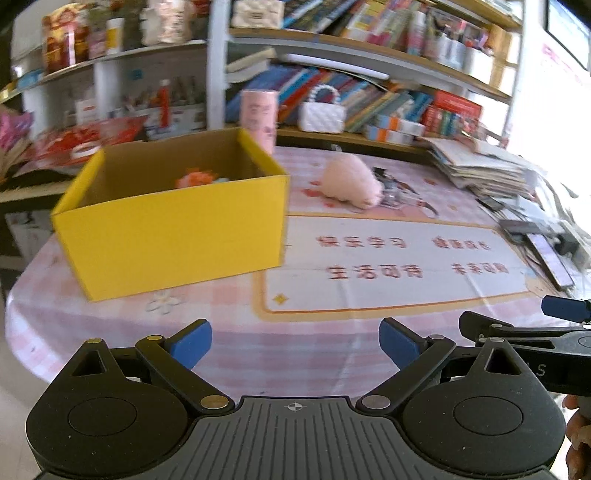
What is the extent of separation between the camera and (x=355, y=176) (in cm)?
43.8

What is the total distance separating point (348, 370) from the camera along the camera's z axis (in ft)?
0.973

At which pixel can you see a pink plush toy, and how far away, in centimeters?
[351, 181], 44.0 centimeters

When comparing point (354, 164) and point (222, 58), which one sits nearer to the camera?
point (354, 164)

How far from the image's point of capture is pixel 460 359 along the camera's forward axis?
0.261ft

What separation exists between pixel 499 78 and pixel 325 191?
854 millimetres

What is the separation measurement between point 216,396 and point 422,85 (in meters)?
1.117

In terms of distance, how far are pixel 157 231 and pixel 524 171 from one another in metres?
0.899

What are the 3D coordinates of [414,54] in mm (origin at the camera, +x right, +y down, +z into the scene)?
(352, -600, 605)

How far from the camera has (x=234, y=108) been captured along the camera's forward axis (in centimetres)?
71.2

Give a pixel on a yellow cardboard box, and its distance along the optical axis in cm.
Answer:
(174, 229), 24.8 cm

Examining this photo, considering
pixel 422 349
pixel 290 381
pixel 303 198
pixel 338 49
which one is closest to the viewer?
pixel 422 349

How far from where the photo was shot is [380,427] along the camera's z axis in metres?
0.050

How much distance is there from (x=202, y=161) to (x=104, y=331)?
301 mm

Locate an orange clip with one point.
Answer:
(195,177)

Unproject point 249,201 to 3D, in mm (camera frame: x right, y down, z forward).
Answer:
(-46, -52, 265)

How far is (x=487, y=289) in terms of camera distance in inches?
13.59

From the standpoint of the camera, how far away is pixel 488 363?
0.068 metres

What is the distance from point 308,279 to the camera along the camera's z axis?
0.328m

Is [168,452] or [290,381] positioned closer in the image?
[168,452]
